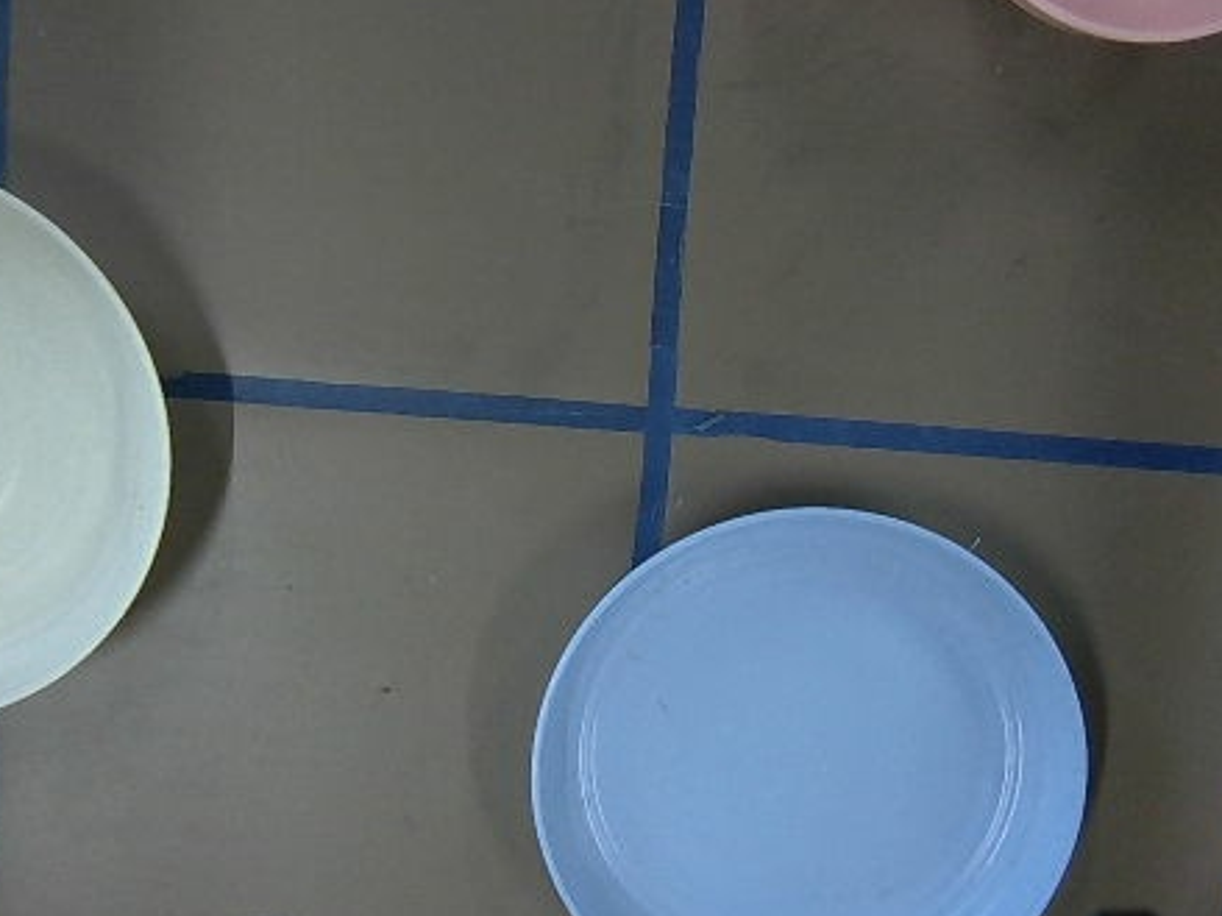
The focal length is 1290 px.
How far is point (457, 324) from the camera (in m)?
0.468
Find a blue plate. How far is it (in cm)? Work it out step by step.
Position in the image: (814, 753)
Edges: (533, 774), (1086, 774)
Span in pixels = 1086 - 533 = 553 px
True span ≈ 20.3 cm
Depth = focal length * true span / span in pixels = 1290 * 20.3 / 553 = 47.4 cm
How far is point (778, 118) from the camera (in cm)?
45.7
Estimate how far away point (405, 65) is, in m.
0.456
